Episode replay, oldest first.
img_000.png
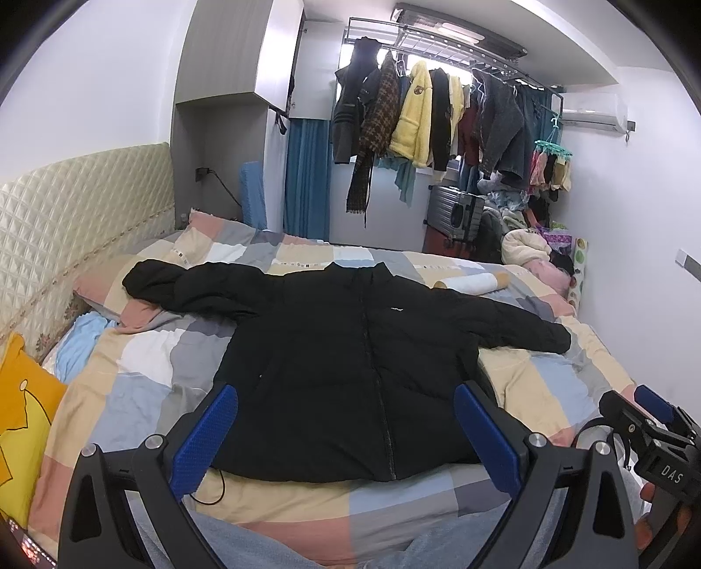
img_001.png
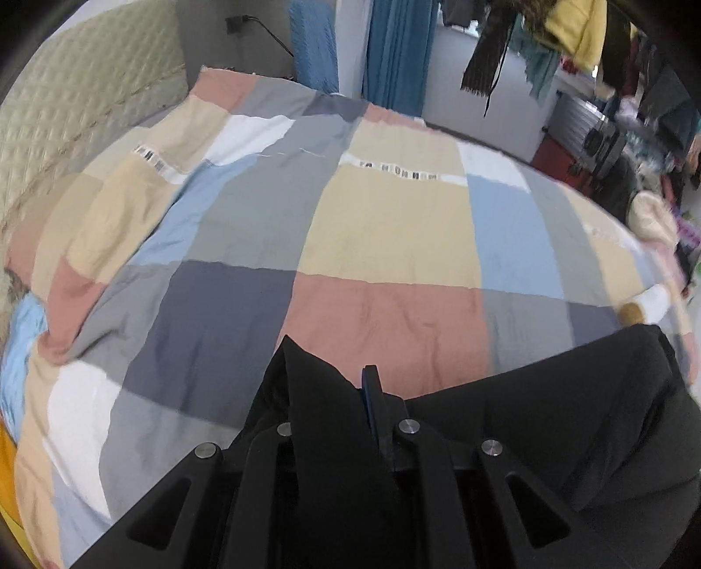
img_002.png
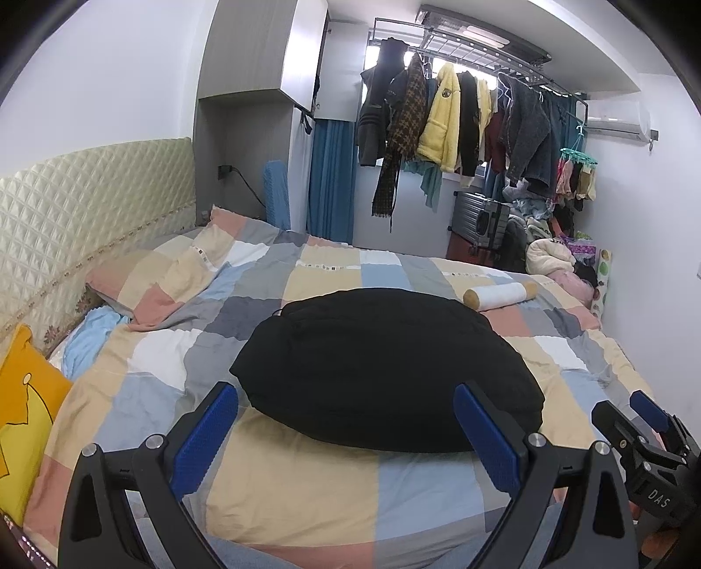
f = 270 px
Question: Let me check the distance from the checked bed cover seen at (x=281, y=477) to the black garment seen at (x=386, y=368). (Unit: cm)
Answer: ~22.3 cm.

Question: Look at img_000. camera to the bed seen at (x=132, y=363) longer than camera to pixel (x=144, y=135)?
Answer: Nope.

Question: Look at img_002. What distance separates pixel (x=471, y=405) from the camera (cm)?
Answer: ~9.2 cm.

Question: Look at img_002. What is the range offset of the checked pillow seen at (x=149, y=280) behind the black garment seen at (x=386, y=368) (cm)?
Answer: ~26.6 cm.

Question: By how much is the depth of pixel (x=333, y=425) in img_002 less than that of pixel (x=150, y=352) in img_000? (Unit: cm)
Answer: 15.9 cm.

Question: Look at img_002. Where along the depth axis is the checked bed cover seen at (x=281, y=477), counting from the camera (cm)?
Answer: ~32.2 cm.

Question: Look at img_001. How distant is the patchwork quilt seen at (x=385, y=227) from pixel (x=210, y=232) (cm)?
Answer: ~24.5 cm.

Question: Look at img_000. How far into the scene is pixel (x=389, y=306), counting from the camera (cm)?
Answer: ~74.9 cm.

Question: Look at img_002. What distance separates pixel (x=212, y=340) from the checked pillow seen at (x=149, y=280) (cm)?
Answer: ~32.9 cm.

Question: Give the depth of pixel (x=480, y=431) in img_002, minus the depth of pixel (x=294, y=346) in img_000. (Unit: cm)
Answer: -46.9 cm.

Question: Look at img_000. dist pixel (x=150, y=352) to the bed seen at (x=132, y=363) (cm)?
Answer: ~5.5 cm.

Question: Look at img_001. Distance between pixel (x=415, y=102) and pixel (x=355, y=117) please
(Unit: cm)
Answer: ~140.6 cm.

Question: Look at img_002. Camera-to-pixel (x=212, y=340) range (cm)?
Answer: ~54.6 cm.

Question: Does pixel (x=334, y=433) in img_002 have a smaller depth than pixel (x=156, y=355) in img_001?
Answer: Nope.

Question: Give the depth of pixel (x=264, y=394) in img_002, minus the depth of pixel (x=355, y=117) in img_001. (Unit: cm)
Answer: -18.0 cm.

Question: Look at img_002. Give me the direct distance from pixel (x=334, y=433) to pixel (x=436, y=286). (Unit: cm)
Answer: ~70.3 cm.

